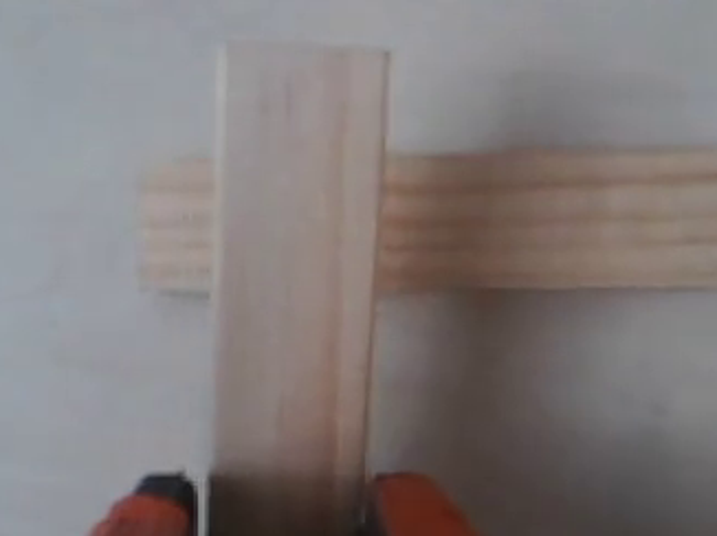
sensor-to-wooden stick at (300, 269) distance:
0.11 m
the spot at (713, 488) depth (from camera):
0.14 m
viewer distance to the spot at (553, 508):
0.15 m
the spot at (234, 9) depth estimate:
0.15 m
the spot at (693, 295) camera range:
0.14 m
